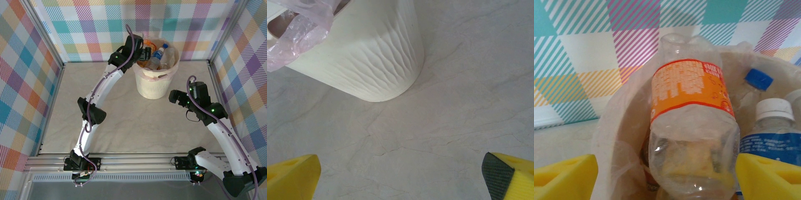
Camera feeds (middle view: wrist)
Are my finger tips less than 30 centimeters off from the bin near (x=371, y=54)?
yes
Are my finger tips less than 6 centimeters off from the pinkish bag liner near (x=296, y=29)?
no
